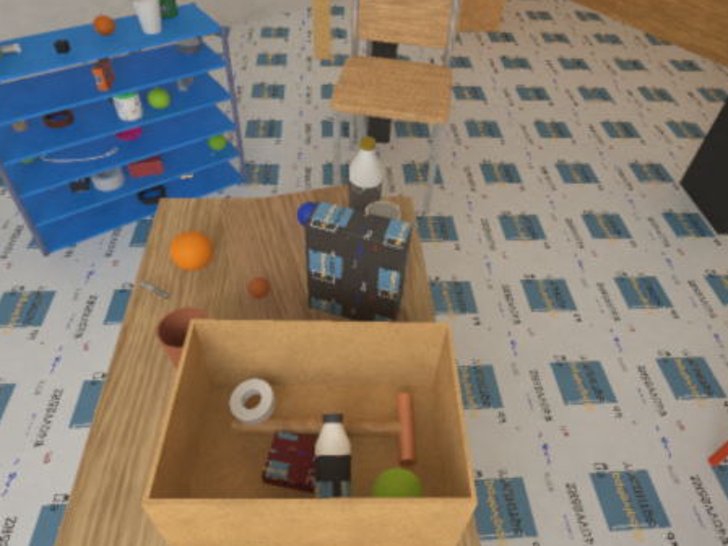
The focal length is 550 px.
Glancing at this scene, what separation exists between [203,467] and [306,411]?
17.1 centimetres

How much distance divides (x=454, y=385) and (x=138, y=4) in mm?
1650

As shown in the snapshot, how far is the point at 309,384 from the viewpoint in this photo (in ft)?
3.025

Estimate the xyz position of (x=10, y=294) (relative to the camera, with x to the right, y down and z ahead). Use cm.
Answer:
(-120.7, 7.5, 189.5)

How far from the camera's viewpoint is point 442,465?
82.4 cm

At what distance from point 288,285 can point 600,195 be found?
1827 millimetres

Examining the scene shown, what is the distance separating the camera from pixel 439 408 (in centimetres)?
85.8

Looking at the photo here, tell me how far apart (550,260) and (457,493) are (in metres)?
1.553

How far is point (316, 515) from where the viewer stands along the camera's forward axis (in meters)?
0.658

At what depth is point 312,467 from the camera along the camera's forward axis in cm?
80.1

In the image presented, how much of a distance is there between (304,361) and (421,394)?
8.13 inches

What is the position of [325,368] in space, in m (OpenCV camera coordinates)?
(-0.061, 0.153, 0.887)

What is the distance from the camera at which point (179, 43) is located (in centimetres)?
199.1

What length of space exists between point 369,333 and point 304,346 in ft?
0.342

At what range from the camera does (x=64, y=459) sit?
59.83 inches

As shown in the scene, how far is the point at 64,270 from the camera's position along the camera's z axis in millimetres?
1980

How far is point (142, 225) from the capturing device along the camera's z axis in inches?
84.86

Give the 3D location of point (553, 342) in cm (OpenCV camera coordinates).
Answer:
(64.4, 23.5, 184.6)

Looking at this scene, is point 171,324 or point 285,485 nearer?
point 285,485
